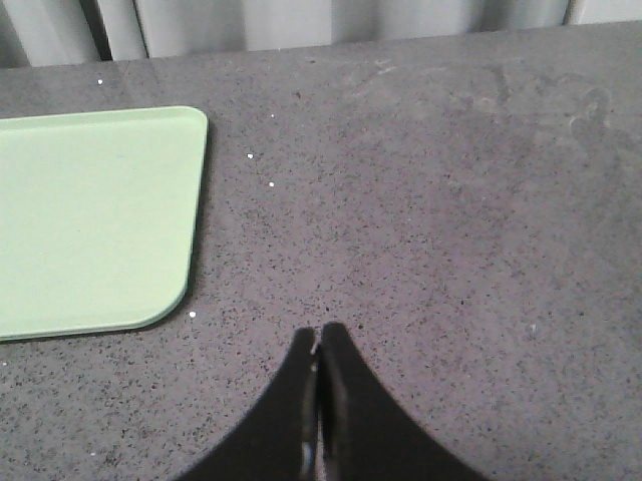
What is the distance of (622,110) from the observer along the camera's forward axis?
19.53 inches

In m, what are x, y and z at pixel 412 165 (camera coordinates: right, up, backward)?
(0.087, 0.058, -0.453)

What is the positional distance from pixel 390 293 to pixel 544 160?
0.208 m

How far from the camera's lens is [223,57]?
0.615 metres

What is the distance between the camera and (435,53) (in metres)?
0.597

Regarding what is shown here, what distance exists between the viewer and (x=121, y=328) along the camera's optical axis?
0.335 m

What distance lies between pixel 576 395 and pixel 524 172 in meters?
0.207

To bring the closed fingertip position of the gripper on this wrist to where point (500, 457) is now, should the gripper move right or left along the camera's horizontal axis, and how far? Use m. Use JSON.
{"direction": "right", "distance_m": 0.098}

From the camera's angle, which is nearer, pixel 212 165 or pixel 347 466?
pixel 347 466

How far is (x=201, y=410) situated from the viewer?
0.302 m

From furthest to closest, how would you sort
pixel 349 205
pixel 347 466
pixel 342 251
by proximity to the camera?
pixel 349 205 → pixel 342 251 → pixel 347 466

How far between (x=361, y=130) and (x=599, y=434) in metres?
0.323

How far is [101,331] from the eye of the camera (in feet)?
1.102

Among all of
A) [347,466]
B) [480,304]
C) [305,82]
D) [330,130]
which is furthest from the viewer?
[305,82]

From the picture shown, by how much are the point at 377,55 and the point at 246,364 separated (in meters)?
0.425

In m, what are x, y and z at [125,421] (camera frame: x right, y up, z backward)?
(-0.116, -0.116, -0.300)

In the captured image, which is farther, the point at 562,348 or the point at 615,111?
the point at 615,111

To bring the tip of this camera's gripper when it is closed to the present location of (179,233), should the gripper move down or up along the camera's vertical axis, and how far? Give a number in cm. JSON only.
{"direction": "up", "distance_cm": 2.8}

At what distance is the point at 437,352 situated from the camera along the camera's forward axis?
322 mm

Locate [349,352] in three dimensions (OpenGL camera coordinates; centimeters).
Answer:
(0.6, -2.5, -9.8)

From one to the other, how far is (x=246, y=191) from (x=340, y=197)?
8.4 centimetres

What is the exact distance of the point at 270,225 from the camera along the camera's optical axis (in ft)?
1.336

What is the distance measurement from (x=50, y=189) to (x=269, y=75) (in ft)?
0.882

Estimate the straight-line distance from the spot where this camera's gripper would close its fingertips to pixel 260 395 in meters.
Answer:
0.207

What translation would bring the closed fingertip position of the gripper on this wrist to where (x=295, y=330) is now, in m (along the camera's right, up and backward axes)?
(-0.018, -0.037, -0.221)

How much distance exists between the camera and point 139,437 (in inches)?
11.53
